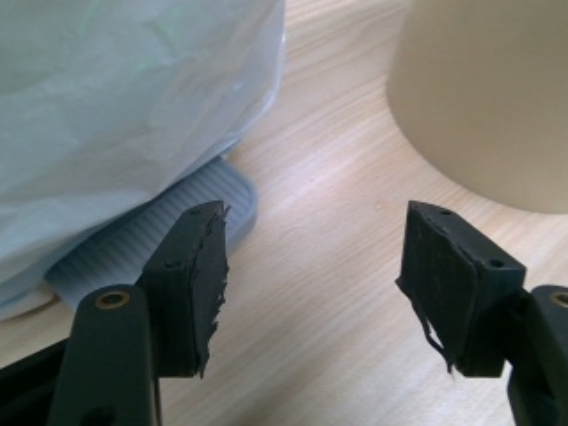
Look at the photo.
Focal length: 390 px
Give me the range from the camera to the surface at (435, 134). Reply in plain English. The surface at (435, 134) sits 180 mm from the camera.
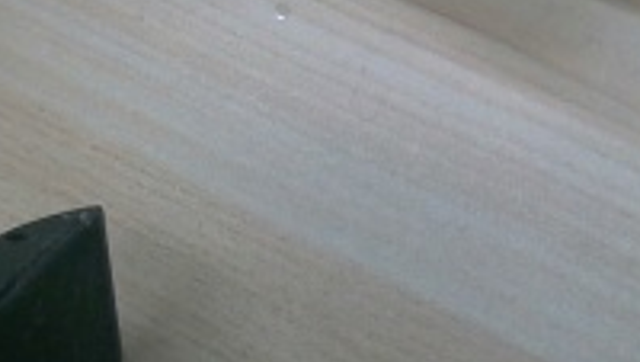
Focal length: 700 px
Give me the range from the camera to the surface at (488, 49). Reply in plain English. The surface at (488, 49) sits 120 mm from the camera.
